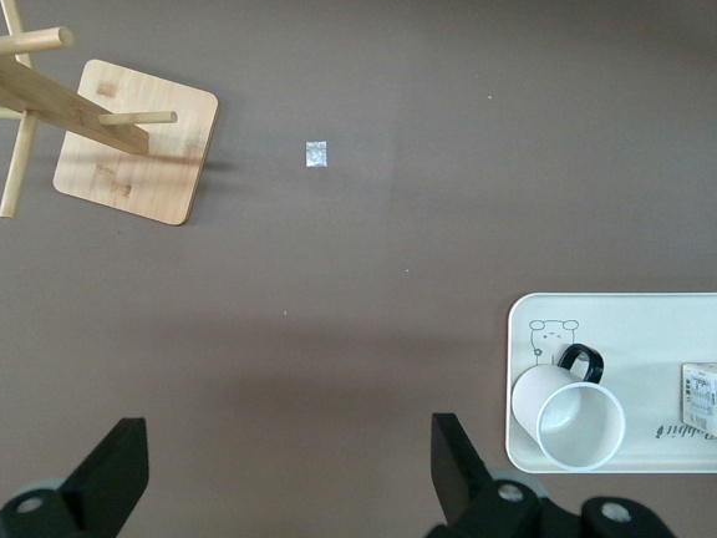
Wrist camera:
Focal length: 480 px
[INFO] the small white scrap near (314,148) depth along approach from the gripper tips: 16.5 inches.
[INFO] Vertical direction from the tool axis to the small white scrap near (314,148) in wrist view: Up.
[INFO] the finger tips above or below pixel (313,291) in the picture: Below.
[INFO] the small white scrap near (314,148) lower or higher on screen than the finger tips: Higher.
